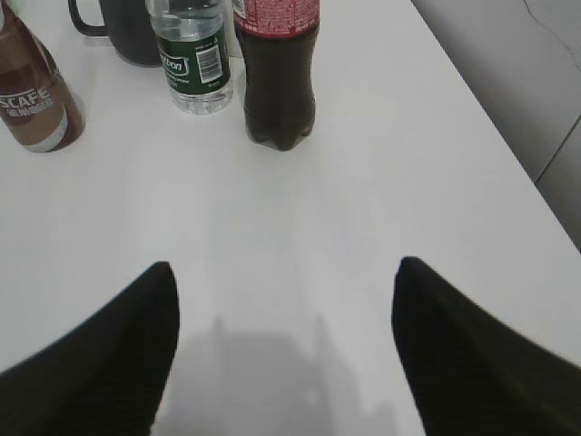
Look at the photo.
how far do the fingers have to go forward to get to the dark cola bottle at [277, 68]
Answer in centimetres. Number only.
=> 24.8
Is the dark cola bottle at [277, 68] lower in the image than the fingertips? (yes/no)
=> No
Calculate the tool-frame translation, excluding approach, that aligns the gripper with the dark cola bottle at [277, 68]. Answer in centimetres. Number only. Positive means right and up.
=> (-0.3, 2.5)
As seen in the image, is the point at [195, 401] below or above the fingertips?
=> Below
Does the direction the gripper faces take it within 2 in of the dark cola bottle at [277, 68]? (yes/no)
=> Yes
